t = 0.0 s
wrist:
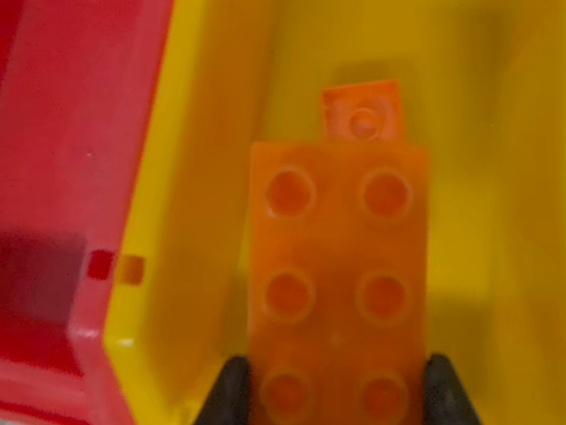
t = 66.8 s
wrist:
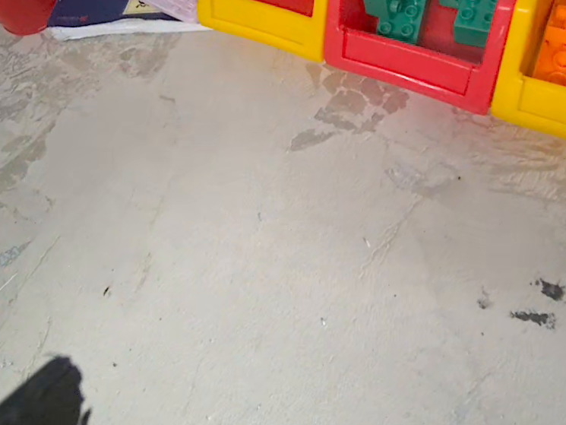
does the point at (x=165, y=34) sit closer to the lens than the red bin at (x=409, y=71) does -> nope
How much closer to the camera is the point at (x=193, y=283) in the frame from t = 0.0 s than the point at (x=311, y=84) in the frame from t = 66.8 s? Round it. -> 22 centimetres
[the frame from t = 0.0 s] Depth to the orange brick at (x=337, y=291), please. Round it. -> 9 centimetres
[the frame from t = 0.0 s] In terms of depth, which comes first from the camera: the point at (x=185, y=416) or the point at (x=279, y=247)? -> the point at (x=279, y=247)
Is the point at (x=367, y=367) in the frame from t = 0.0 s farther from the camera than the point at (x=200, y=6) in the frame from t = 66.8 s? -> nope
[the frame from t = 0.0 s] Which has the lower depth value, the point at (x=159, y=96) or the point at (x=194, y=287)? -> the point at (x=159, y=96)
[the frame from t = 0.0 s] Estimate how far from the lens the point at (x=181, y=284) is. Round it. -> 16 centimetres
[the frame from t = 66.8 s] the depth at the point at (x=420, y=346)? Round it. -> 31 centimetres
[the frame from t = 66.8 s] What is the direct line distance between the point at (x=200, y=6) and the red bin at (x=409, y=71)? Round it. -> 18 centimetres
